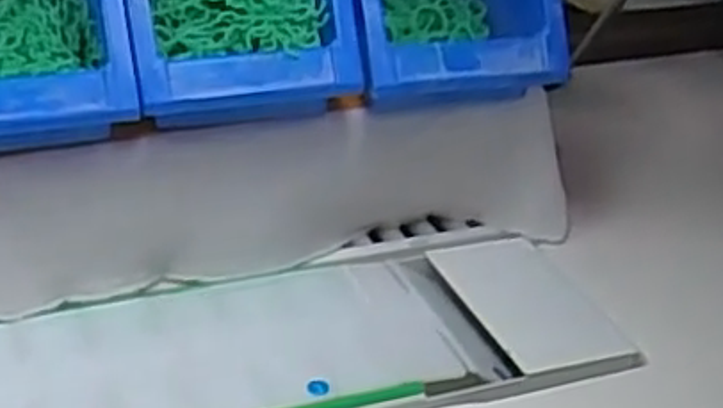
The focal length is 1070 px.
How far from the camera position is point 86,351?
0.568 m

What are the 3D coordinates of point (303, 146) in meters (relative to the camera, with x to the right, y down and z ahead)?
(-0.035, -0.034, 0.634)

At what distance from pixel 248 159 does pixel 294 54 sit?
2.70 inches

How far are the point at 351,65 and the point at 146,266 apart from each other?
0.168m

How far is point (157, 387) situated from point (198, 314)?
0.064 m

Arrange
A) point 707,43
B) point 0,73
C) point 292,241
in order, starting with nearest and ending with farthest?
1. point 0,73
2. point 292,241
3. point 707,43

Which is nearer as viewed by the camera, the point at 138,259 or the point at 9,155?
the point at 9,155

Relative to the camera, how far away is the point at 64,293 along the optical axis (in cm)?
60.8

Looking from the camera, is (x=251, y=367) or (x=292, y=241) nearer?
(x=251, y=367)

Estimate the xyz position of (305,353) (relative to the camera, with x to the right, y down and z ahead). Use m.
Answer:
(-0.030, 0.081, 0.575)

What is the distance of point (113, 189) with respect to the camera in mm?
593

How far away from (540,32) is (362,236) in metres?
0.173

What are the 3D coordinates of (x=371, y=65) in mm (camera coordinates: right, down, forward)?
(5, -77, 596)

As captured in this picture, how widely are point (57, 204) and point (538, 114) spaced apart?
301 mm

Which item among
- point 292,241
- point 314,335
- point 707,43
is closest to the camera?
point 314,335

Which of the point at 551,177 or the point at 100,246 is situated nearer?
the point at 100,246

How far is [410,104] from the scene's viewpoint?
2.070 feet

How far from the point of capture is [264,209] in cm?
64.5

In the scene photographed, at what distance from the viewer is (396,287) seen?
2.138 feet

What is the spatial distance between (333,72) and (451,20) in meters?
0.115

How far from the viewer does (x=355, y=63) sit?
0.592m

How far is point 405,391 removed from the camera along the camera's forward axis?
0.569m

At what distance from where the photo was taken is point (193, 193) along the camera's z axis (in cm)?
61.3
